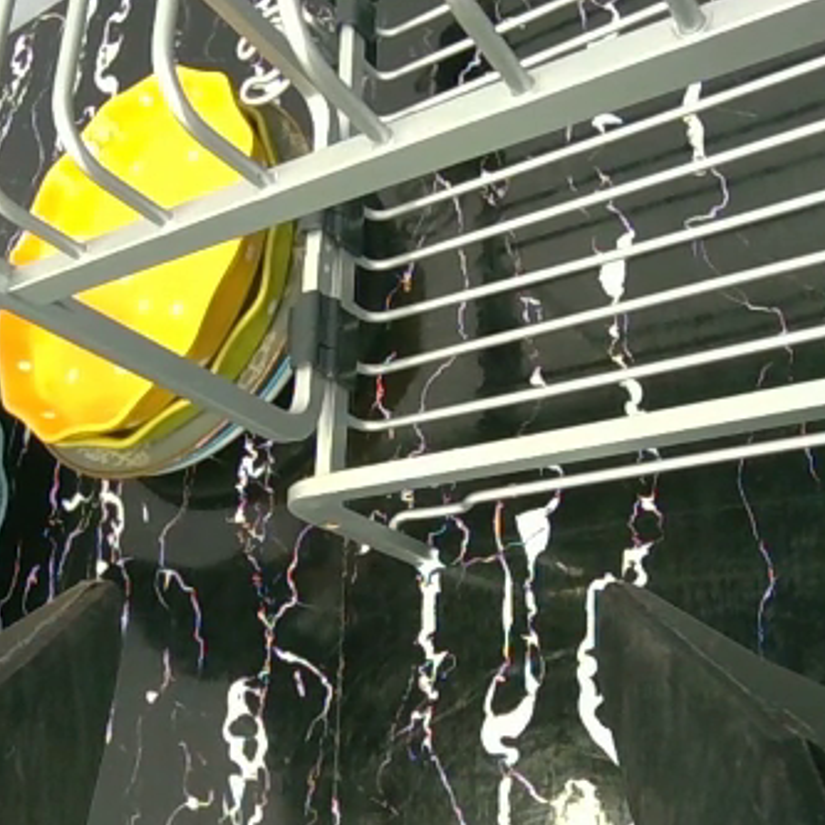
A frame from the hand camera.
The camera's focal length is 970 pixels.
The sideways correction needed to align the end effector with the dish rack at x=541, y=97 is 3.2 centimeters to the right.
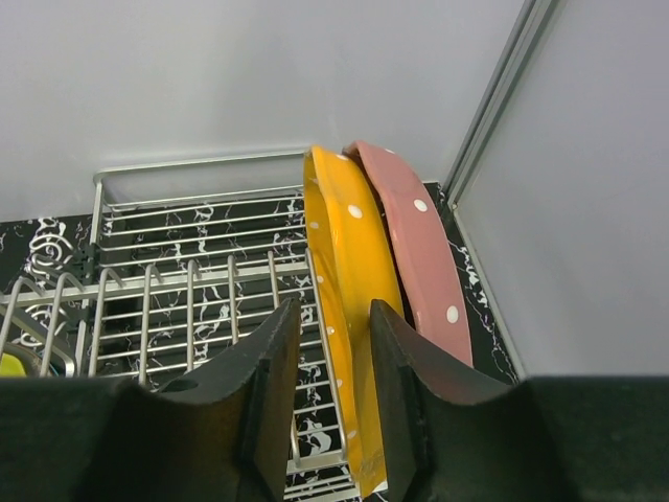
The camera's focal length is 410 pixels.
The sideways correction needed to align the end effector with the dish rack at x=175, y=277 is 12.9 centimeters to the left.
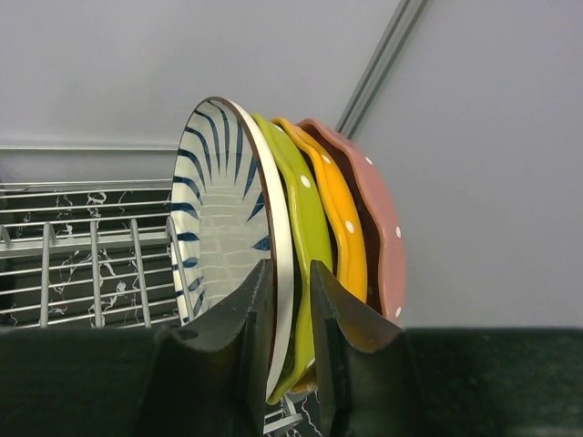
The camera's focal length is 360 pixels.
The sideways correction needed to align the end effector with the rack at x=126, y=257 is 24.2 centimeters to the left.
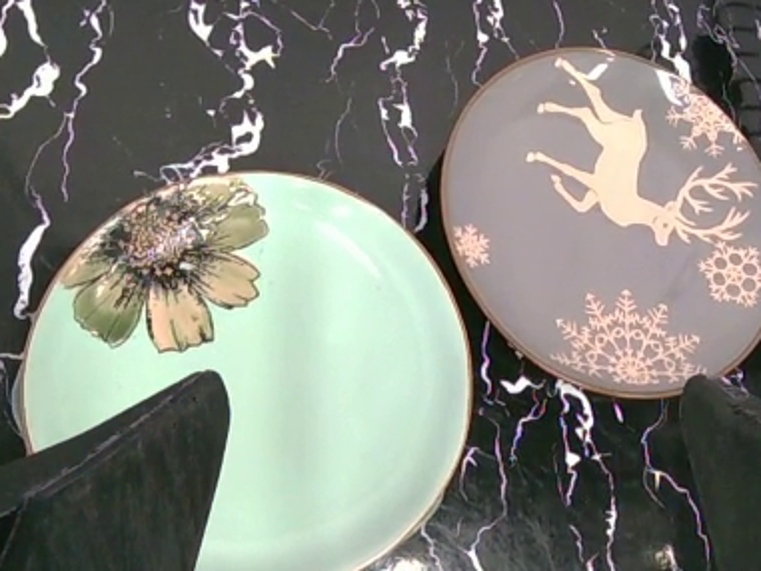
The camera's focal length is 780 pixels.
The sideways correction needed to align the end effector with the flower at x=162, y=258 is 14.4 centimeters to the left.
